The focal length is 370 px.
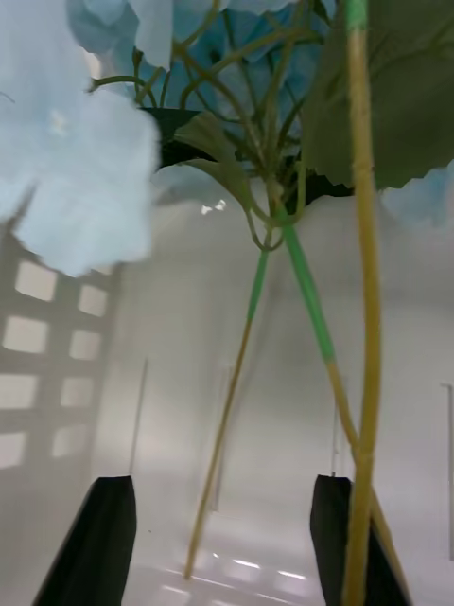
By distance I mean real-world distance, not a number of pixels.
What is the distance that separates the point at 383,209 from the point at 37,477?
0.756ft

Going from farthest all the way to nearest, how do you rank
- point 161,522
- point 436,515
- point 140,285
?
point 140,285 → point 161,522 → point 436,515

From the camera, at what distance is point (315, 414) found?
19.1cm

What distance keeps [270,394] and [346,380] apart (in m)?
0.040

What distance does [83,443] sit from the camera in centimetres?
21.1

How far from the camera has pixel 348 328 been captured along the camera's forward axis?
19.6cm

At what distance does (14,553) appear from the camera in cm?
16.5

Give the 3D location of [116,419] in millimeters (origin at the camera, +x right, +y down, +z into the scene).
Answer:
(-63, 68, 217)

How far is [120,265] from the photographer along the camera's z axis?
0.234m

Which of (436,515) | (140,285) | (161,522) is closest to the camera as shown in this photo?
(436,515)

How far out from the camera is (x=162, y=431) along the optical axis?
8.24 inches

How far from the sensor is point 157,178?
249 mm

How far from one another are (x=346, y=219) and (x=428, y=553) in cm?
16.7

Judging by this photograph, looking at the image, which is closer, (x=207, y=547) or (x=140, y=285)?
(x=207, y=547)

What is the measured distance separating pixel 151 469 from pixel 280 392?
84mm

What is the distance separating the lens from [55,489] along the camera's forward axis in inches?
7.64

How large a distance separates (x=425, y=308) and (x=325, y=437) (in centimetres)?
8.3

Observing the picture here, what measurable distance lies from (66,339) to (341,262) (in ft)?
0.507

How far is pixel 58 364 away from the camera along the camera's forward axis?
0.631ft

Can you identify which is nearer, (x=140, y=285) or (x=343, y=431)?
(x=343, y=431)

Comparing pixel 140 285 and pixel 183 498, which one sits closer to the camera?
pixel 183 498

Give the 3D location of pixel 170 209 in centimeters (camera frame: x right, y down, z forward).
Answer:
(-3.5, -6.1, 24.1)

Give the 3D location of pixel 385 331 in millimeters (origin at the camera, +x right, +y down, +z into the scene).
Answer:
(83, 15, 190)
